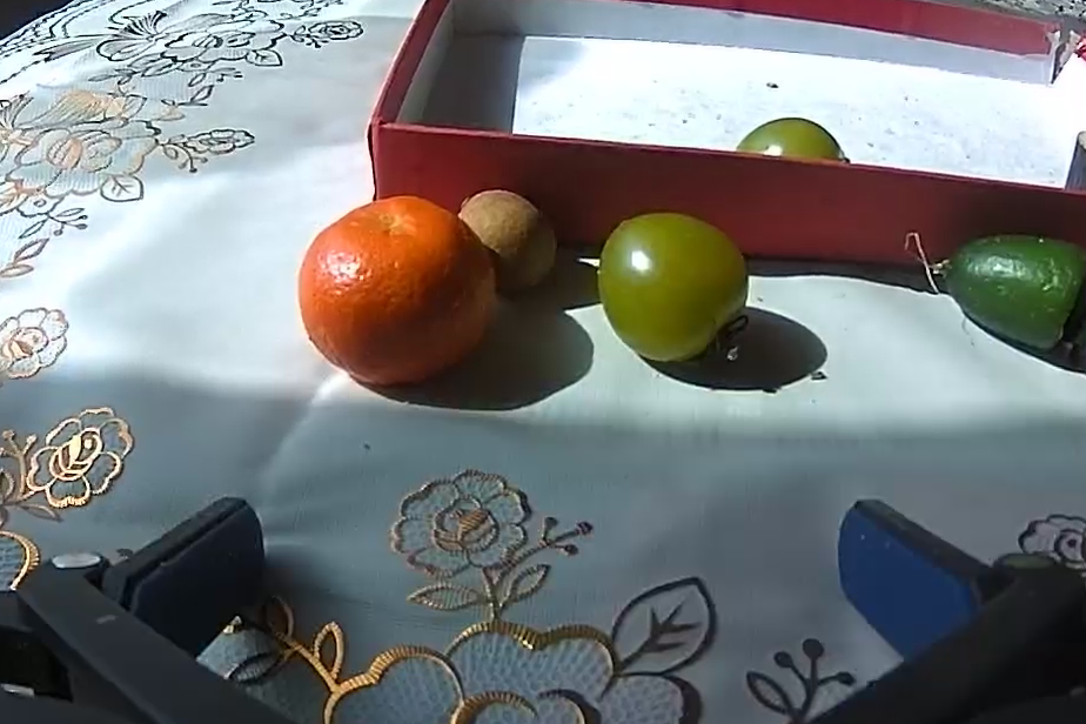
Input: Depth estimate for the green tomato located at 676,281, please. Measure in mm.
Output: 191 millimetres
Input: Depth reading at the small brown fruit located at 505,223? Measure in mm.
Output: 213 millimetres
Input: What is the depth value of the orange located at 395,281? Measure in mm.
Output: 176 millimetres
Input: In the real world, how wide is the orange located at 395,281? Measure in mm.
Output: 42 millimetres
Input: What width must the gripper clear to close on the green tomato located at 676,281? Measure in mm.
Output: 33 millimetres
